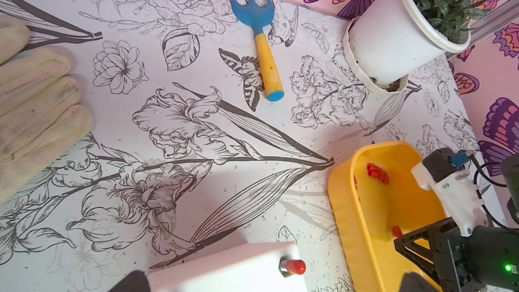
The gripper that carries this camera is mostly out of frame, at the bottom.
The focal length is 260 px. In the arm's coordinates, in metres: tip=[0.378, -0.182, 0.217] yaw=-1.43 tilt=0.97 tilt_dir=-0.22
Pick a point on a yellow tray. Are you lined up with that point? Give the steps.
Yellow tray: pixel (370, 205)
Where the gripper would land if lowered vertically: (211, 276)
Offset right in the image ~ 0.269 m
Offset up in the image ~ 0.085 m
Image right, in the arm's axes = (cos(yaw), sin(yaw)) = (cos(-1.43), sin(-1.43)) = (0.140, -0.990)
Image up, in the arm's axes = (-sin(yaw), cos(yaw)) = (0.990, 0.140)
Move = offset right * image right + offset up * image up = 0.269 * (0.140, -0.990) + 0.085 * (0.990, 0.140) = (0.122, -0.254) m
Goal = tip + move = (0.378, -0.182) + (0.122, -0.254) = (0.500, -0.436) m
Distance to move = sqrt(0.122**2 + (-0.254)**2) = 0.282 m
Lined up (within 0.02 m)? 0.282 >= 0.02, so no
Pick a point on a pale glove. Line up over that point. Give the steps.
Pale glove: pixel (4, 117)
Where the gripper would land if lowered vertically: (211, 276)
Offset right in the image ~ -0.172 m
Offset up in the image ~ 0.119 m
Image right, in the arm's axes = (cos(yaw), sin(yaw)) = (cos(-1.43), sin(-1.43)) = (0.140, -0.990)
Image up, in the arm's axes = (-sin(yaw), cos(yaw)) = (0.990, 0.140)
Move = offset right * image right + offset up * image up = -0.172 * (0.140, -0.990) + 0.119 * (0.990, 0.140) = (0.094, 0.187) m
Goal = tip + move = (0.378, -0.182) + (0.094, 0.187) = (0.472, 0.005) m
Distance to move = sqrt(0.094**2 + 0.187**2) = 0.209 m
Lined up already (within 0.02 m)? 0.209 >= 0.02, so no
